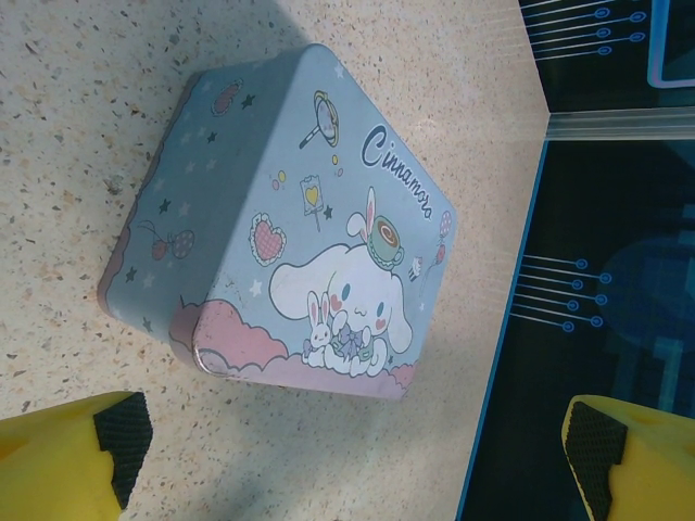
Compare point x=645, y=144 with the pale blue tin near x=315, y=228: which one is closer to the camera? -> pale blue tin near x=315, y=228
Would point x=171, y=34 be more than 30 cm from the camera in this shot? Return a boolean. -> false
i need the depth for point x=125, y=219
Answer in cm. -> 18.4
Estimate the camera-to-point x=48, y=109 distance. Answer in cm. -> 15.5
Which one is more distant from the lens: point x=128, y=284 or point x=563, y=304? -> point x=563, y=304
